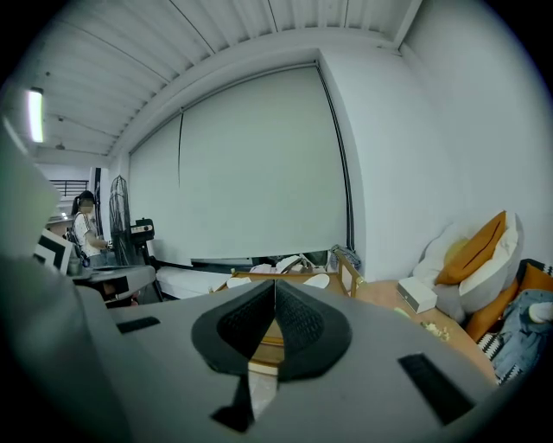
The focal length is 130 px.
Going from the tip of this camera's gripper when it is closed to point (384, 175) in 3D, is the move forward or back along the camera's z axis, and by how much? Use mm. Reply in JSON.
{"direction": "forward", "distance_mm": 591}

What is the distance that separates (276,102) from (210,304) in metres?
1.48

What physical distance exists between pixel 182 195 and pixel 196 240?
52.6 cm

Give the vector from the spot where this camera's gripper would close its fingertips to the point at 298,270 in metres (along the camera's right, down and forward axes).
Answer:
(0.168, 0.346, 0.855)

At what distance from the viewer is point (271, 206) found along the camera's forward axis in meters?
1.11

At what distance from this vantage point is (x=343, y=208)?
1026 millimetres

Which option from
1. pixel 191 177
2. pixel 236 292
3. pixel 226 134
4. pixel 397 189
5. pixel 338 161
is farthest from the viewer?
pixel 191 177

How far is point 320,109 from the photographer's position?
938 mm

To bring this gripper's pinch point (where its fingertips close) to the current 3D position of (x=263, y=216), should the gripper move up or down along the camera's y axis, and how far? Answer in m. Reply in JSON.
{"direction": "up", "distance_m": 0.070}

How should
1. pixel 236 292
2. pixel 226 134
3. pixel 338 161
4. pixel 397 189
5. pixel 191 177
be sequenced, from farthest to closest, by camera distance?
pixel 191 177, pixel 226 134, pixel 338 161, pixel 397 189, pixel 236 292

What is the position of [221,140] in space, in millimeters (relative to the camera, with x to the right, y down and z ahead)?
(-558, -776, 1128)

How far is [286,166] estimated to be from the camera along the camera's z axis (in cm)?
105.4

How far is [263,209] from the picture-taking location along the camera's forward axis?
1.13 meters

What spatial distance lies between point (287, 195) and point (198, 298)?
1.05 m

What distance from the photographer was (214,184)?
1.18 m

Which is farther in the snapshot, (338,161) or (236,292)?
(338,161)

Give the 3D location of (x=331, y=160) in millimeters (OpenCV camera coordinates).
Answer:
(446, -484, 989)

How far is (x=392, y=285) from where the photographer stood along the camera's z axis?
0.67 m

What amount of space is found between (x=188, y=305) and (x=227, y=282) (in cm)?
71.4

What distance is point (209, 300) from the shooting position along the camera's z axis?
0.07 meters

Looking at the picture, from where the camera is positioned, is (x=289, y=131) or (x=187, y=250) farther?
(x=187, y=250)

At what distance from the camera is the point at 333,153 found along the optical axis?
977 mm

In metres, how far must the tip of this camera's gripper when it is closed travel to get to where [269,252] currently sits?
1.10

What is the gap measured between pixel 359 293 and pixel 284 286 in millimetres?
905

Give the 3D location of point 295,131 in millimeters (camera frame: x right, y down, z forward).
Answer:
(150, -751, 1005)

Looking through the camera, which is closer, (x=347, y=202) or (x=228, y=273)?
(x=347, y=202)

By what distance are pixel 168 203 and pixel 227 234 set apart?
3.163 feet
